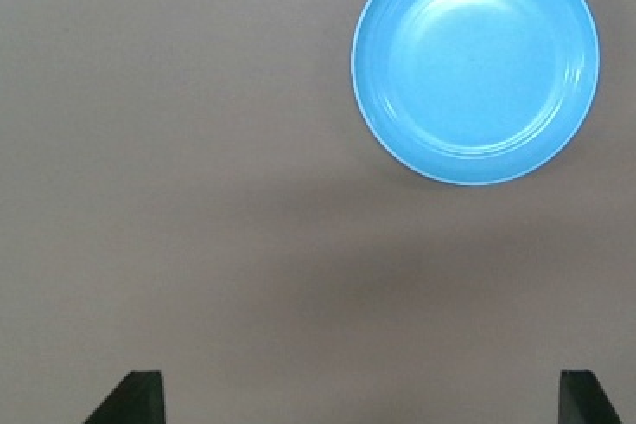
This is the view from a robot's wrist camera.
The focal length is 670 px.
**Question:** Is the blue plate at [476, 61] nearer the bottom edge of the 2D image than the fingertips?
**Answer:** no

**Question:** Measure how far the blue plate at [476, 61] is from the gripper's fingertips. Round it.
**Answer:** 41 centimeters

